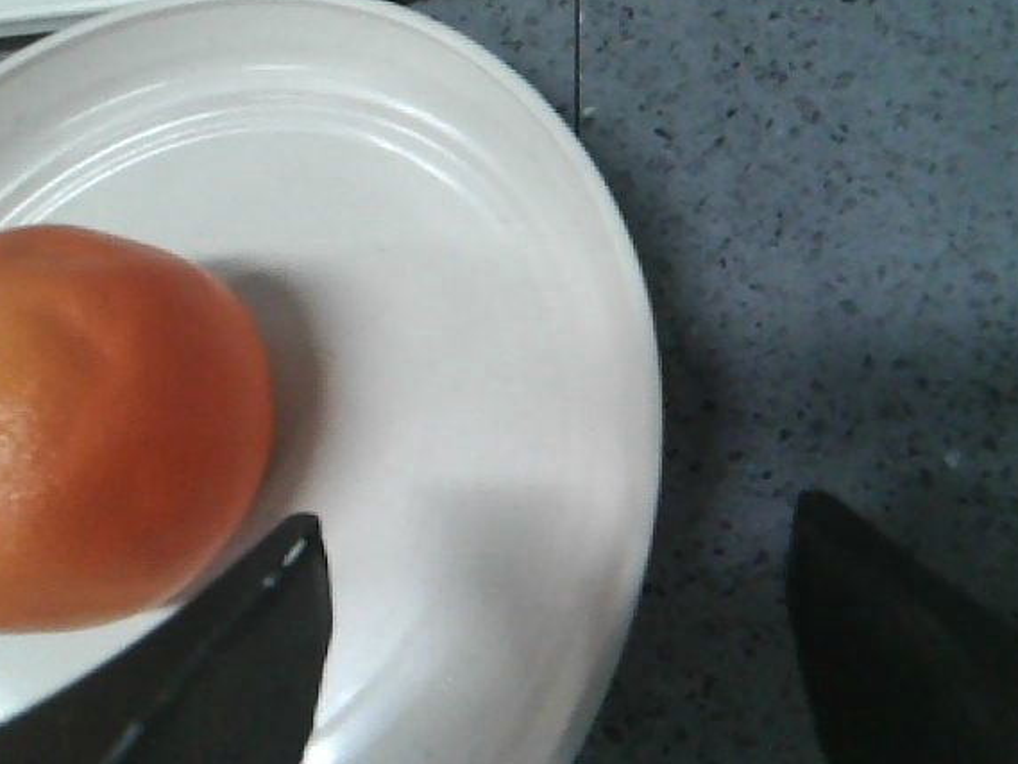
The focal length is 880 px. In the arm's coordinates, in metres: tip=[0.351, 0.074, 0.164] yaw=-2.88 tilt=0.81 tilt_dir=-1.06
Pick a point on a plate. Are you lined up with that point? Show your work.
Plate: pixel (419, 237)
Where the gripper would land if lowered straight down: (605, 589)
Gap right in the picture ≈ -0.041 m
Gap up in the picture ≈ 0.076 m
Picture right, in the arm's axes = (cos(yaw), sin(yaw)) = (cos(-2.88), sin(-2.88)) = (-0.966, -0.259)
Picture up, in the arm's axes = (-sin(yaw), cos(yaw)) = (0.259, -0.966)
Move = gap right × picture right + gap up × picture up = -0.041 × (-0.966, -0.259) + 0.076 × (0.259, -0.966) = (0.059, -0.063) m
Target = tip + move = (0.351, 0.074) + (0.059, -0.063) = (0.410, 0.011) m
Distance to move = √(0.059² + (-0.063)²) = 0.086 m
Lined up (within 0.02 m)? 0.086 ≥ 0.02, so no
